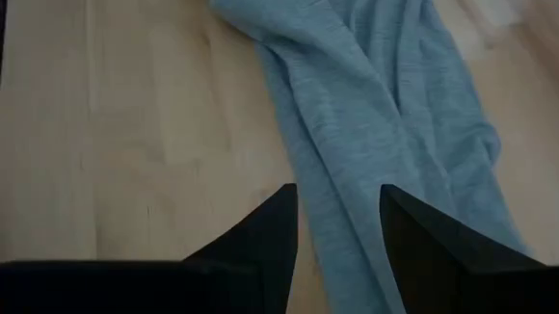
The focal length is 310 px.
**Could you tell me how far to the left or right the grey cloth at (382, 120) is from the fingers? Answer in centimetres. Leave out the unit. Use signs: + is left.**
-4.6

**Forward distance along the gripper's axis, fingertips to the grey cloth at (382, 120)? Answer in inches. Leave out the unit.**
5.5

